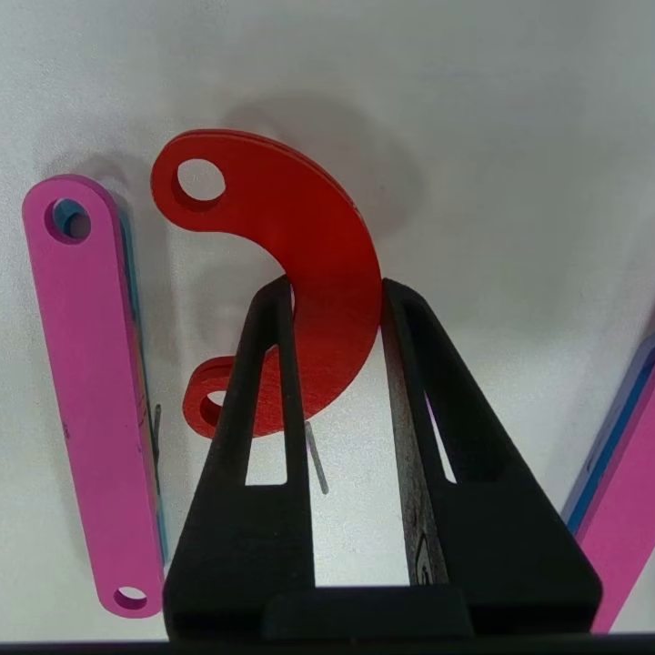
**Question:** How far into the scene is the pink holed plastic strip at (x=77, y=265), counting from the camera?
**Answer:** Estimated at 0.127 m.

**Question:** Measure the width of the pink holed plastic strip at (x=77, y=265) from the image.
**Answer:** Looks like 0.022 m.

